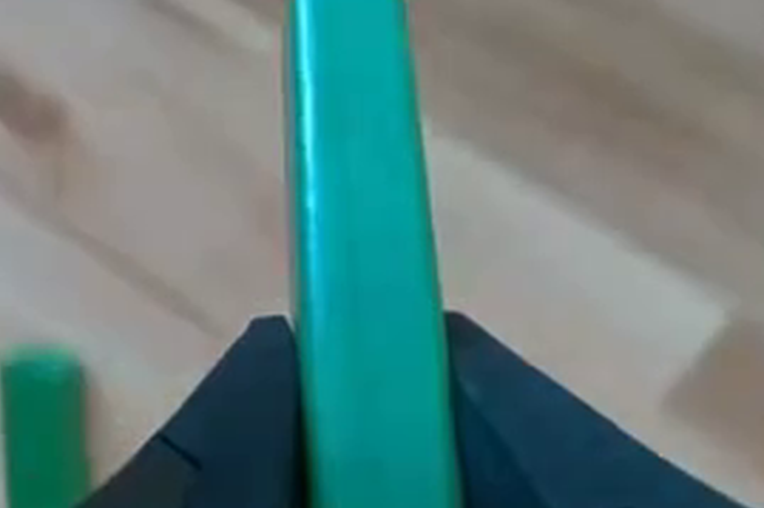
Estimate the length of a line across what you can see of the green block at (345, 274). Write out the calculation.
True size ≈ 1.4 cm
Opposite edges: (295, 277), (437, 271)
Apparent size = √((437 - 295)² + (277 - 271)²) = 142 px
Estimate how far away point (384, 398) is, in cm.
8.5
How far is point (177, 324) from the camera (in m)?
0.292
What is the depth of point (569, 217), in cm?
23.7
